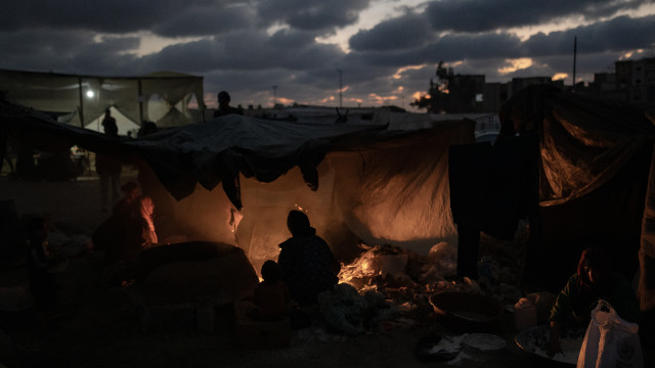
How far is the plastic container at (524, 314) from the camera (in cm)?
436.7
